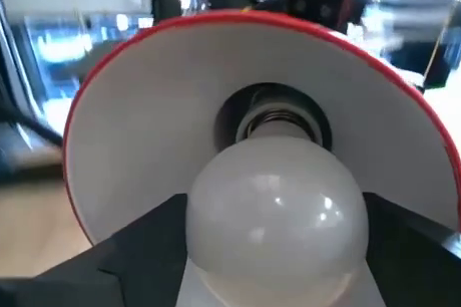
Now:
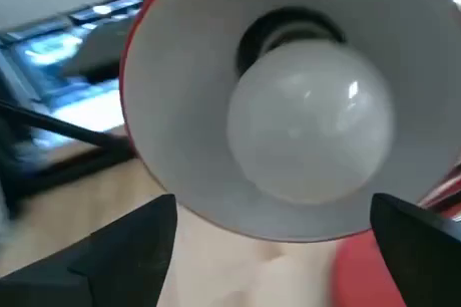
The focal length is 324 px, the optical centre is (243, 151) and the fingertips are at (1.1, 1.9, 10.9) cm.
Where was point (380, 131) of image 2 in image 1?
[352, 247]
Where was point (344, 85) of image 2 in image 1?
[318, 197]
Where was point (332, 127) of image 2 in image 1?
[299, 237]
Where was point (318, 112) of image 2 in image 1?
[287, 219]
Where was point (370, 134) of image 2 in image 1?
[340, 249]
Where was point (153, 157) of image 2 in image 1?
[91, 217]
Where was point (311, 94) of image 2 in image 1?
[282, 200]
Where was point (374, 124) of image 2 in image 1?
[346, 239]
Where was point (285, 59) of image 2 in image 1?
[261, 153]
